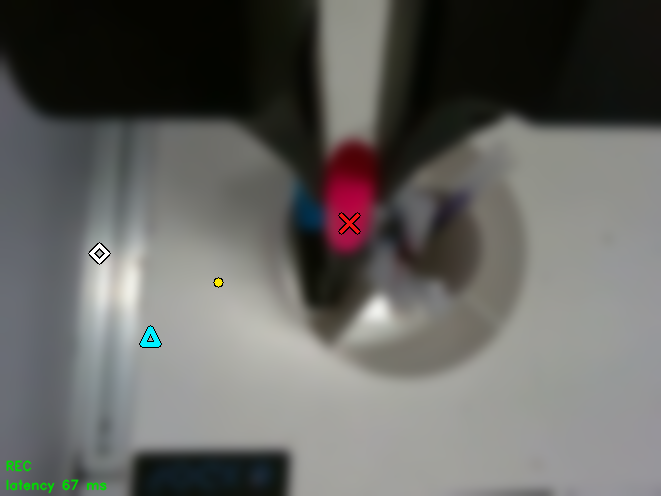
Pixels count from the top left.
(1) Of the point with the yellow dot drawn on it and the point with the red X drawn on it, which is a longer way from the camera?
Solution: The point with the yellow dot drawn on it
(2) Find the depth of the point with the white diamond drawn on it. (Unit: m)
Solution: 0.310 m
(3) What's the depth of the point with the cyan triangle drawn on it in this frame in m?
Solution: 0.295 m
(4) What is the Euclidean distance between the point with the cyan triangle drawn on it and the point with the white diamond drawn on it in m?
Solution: 0.077 m
